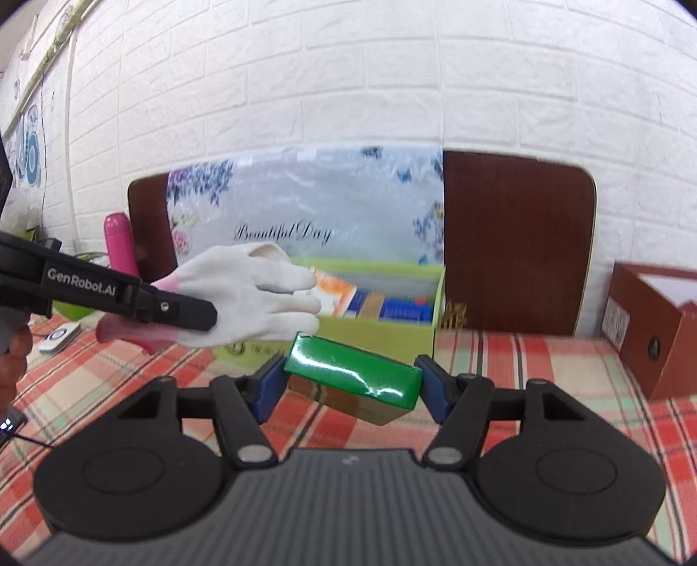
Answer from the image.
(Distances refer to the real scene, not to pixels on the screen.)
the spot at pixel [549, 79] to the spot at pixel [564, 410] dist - 44 centimetres
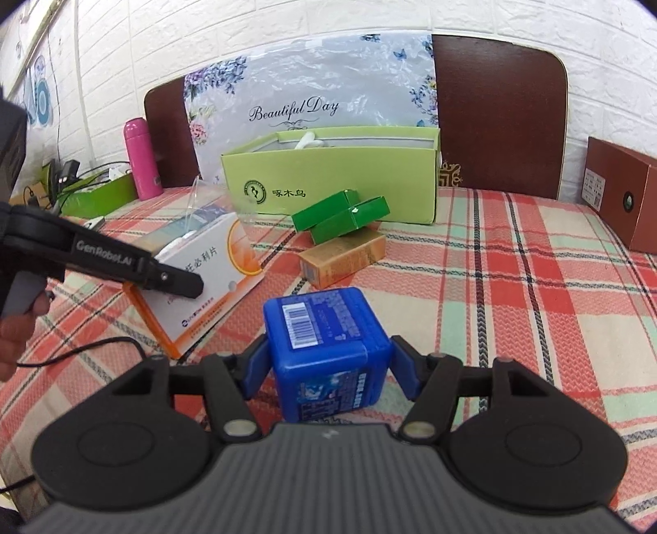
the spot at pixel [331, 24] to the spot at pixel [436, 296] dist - 46 centimetres
